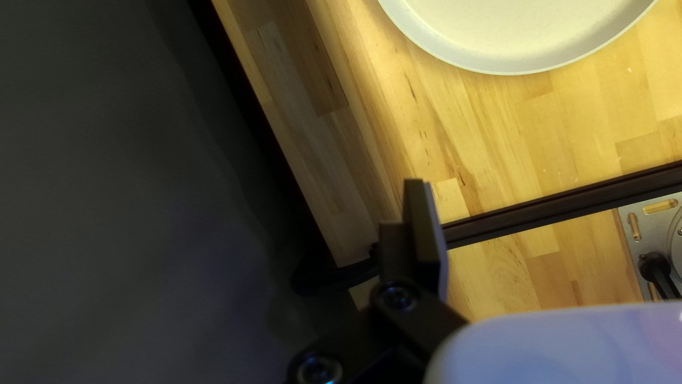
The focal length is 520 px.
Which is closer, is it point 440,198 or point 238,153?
point 440,198

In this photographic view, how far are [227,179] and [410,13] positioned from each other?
0.294 meters

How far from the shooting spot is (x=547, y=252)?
494 millimetres

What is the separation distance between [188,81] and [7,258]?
305 mm

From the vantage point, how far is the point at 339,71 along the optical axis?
47.5 centimetres

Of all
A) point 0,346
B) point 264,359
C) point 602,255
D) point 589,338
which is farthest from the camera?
point 264,359

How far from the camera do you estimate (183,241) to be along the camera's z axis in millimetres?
512

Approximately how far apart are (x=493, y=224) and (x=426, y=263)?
15.83 inches

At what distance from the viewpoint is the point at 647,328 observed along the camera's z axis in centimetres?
7.2

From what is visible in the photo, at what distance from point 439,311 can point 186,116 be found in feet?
1.735

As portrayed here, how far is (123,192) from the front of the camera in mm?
463

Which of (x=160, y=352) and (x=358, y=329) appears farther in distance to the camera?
(x=160, y=352)

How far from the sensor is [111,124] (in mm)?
476

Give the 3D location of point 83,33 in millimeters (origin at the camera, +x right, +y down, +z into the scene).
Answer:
(-231, -143, 479)

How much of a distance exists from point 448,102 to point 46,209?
1.097ft

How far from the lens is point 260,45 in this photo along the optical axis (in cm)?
48.4

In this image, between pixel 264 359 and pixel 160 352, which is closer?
pixel 160 352

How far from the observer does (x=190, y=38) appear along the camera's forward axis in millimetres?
633

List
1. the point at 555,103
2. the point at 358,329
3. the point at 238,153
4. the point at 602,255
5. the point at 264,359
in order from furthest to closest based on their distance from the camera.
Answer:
the point at 238,153, the point at 264,359, the point at 602,255, the point at 555,103, the point at 358,329

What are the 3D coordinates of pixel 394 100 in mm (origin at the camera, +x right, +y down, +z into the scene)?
(50, -84, 472)

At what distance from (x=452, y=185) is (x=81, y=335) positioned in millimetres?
334

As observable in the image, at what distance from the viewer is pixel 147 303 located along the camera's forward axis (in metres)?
0.447

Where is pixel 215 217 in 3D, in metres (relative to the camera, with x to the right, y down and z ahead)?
(-0.136, 0.028, 0.567)
